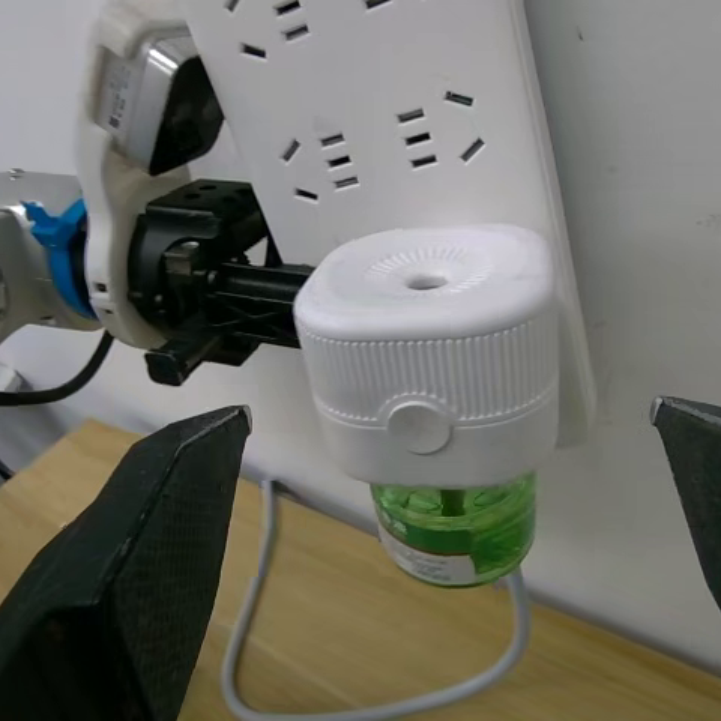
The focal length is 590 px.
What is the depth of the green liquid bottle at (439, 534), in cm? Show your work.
Actual size ~ 3.9 cm
Edges: (382, 539), (533, 527)
Size in pixels = sqrt((533 - 382)**2 + (539 - 527)**2) = 151 px
Distance = focal length * actual size / size in pixels = 590 * 3.9 / 151 = 15.2 cm
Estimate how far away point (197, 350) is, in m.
0.186
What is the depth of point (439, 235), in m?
0.139
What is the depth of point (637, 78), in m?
0.159
